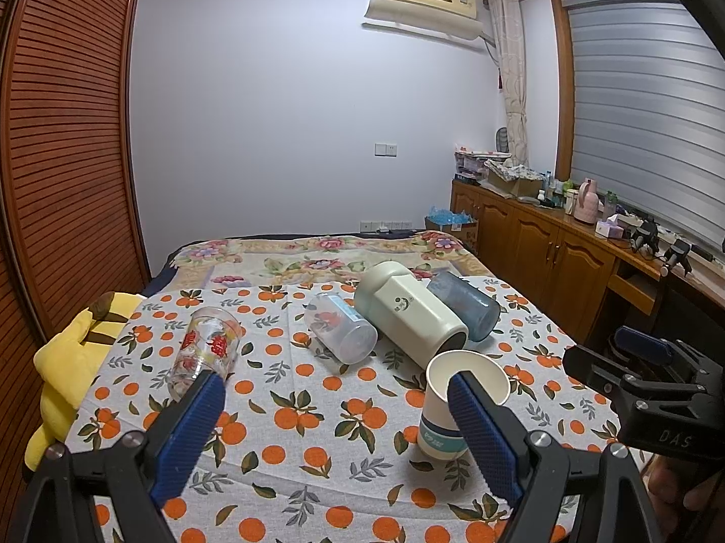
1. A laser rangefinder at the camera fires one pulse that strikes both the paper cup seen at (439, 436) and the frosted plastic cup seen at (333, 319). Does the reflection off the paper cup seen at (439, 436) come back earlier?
Yes.
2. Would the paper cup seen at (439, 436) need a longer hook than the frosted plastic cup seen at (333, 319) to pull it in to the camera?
No.
